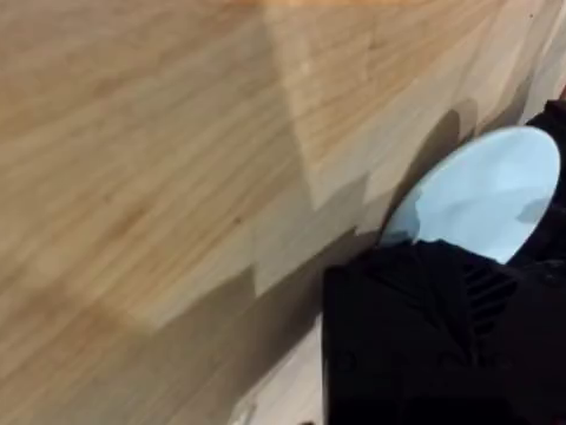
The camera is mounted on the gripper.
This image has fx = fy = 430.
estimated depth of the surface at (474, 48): 17.5 cm
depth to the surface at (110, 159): 6.7 cm
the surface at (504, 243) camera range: 21.1 cm
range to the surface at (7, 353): 6.8 cm
